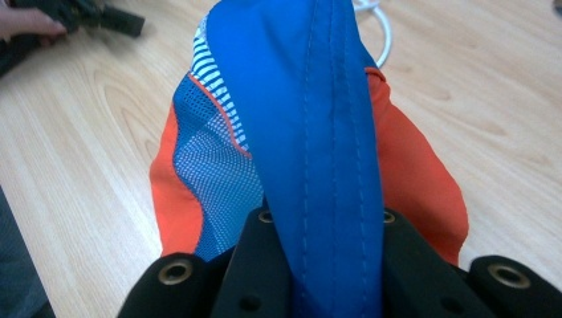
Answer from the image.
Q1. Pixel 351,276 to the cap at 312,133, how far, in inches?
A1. Looks like 1.4 in.

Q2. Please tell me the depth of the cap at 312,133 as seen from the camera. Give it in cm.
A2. About 7.6 cm from the camera.

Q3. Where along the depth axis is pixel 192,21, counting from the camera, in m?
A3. The camera is 0.330 m from pixel 192,21.

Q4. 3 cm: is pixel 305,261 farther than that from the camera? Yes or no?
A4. yes

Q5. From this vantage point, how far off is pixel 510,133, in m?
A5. 0.235 m or so.

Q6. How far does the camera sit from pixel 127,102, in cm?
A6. Looks like 29.2 cm.

